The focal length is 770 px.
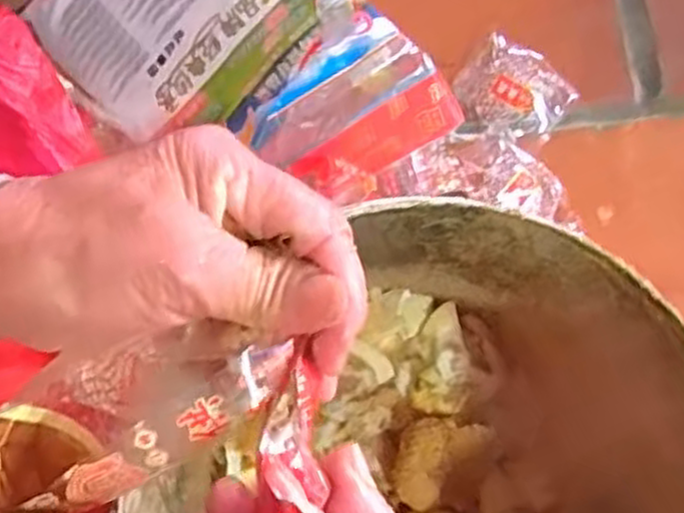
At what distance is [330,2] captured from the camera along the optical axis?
22.33 inches

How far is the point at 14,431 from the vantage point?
0.246 meters

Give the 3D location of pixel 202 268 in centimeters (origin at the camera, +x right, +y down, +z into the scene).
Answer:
(-3.9, 0.3, 21.3)

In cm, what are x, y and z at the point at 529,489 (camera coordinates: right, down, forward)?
(13.2, 16.4, 54.7)

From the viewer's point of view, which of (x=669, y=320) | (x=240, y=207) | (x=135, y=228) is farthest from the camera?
(x=669, y=320)

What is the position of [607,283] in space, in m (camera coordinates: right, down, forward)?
(0.133, 0.013, 0.390)

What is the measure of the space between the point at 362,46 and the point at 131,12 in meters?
0.183

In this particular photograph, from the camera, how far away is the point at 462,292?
53.8 cm

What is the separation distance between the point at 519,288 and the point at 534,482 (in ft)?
0.530

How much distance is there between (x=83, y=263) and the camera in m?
0.204

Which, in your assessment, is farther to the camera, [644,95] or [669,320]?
[644,95]

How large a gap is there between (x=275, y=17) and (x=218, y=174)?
375 millimetres

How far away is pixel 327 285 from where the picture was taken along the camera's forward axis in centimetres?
22.7

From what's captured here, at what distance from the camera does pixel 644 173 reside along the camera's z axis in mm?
695

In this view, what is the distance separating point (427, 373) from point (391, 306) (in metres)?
0.060

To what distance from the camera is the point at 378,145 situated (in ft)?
1.961

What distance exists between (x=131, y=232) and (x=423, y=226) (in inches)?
8.58

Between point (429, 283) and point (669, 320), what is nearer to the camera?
point (669, 320)

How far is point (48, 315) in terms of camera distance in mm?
215

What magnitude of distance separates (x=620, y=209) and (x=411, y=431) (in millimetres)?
311

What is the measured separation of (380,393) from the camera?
54.4 cm

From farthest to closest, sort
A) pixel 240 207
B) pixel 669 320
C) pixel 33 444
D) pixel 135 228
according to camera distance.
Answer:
pixel 669 320 > pixel 33 444 > pixel 240 207 > pixel 135 228
